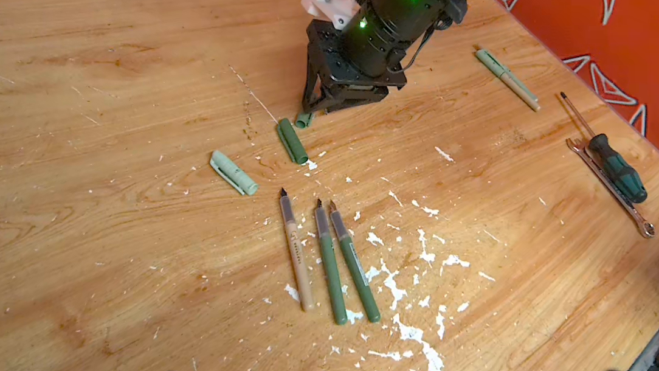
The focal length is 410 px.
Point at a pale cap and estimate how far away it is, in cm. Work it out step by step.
Pixel: (234, 171)
Endpoints: (210, 155), (254, 193)
Span in the image = sqrt((254 - 210)**2 + (193 - 155)**2) = 58 px
Physical span ~ 6.0 cm
Depth = focal length * physical span / span in the image = 410 * 6.0 / 58 = 42.4 cm
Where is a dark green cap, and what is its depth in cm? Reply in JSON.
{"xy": [292, 141], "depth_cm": 46.2}
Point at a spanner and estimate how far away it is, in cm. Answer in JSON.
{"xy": [639, 220], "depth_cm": 55.5}
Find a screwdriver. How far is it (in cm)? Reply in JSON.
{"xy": [617, 171], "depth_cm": 58.0}
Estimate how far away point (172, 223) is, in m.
0.378
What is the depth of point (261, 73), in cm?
52.6
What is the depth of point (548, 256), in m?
0.481
